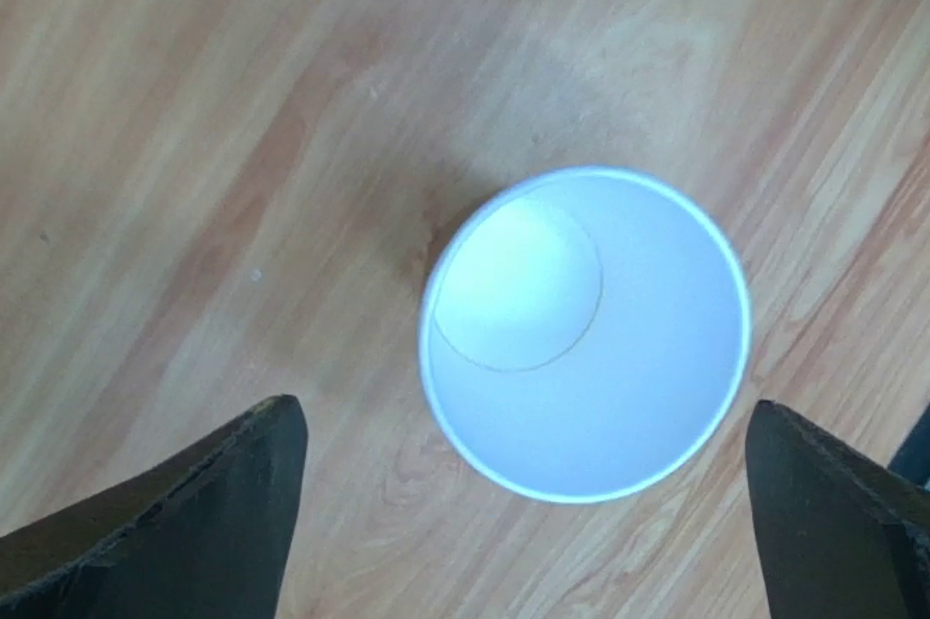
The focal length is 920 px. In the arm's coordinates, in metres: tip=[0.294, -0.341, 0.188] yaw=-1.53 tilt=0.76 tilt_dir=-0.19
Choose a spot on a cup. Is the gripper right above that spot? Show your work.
Cup: at (582, 330)
Where the gripper would land: (418, 296)
Gap right in the image ~ 0.059 m
Gap up in the image ~ -0.012 m
Image right, in the arm's axes = (cos(yaw), sin(yaw)) = (cos(-1.53), sin(-1.53)) = (0.041, -0.999)
Image up, in the arm's axes = (-sin(yaw), cos(yaw)) = (0.999, 0.041)
Move = gap right * image right + gap up * image up = 0.059 * (0.041, -0.999) + (-0.012) * (0.999, 0.041) = (-0.010, -0.059) m
New position = tip + move = (0.294, -0.341) + (-0.010, -0.059) = (0.284, -0.400) m
Length of the move = sqrt((-0.010)**2 + (-0.059)**2) = 0.060 m
Lined up (within 0.02 m)? 0.060 >= 0.02, so no
